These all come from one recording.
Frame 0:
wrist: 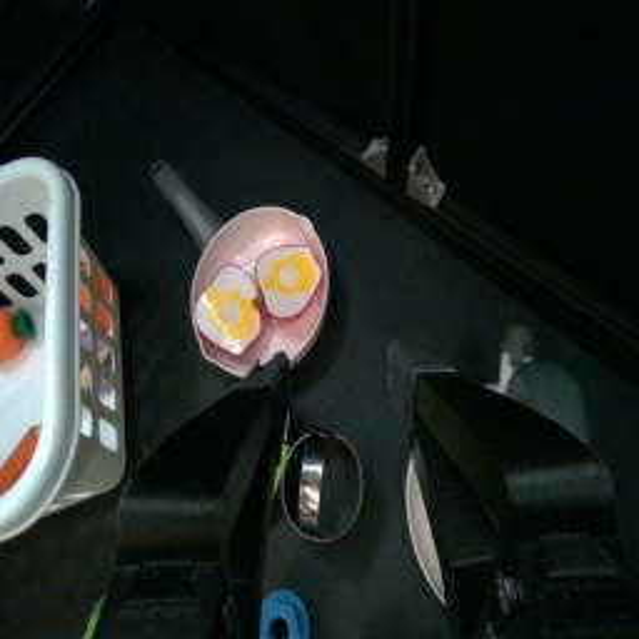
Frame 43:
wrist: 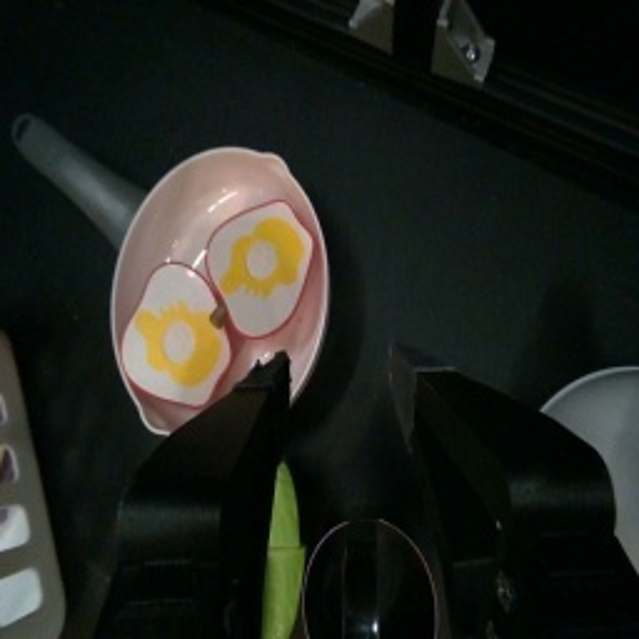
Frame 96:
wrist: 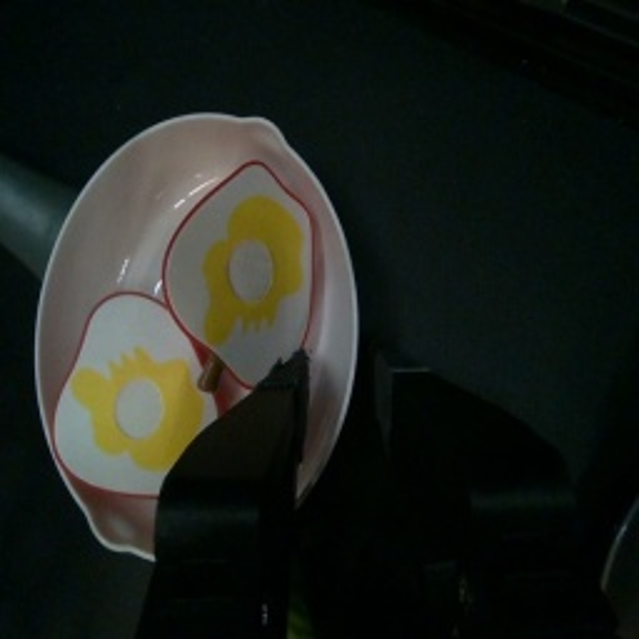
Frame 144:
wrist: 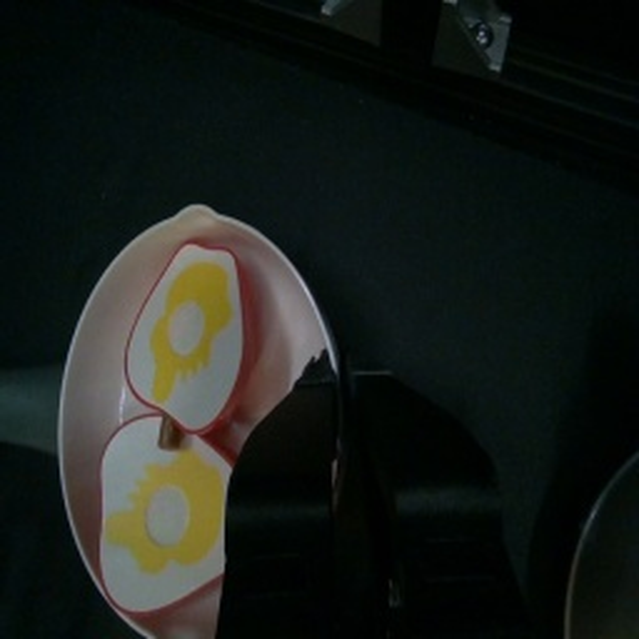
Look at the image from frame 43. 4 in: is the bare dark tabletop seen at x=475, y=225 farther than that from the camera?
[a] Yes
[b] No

a

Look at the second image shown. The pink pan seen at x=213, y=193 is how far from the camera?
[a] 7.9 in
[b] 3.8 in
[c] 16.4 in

a

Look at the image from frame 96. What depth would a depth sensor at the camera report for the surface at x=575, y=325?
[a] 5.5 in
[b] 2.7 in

a

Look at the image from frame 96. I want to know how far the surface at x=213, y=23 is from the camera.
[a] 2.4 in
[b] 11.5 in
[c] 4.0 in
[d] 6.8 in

d

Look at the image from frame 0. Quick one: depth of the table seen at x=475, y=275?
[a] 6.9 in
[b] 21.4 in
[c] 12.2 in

c

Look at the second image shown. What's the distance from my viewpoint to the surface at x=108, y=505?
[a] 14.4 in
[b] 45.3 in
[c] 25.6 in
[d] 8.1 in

d

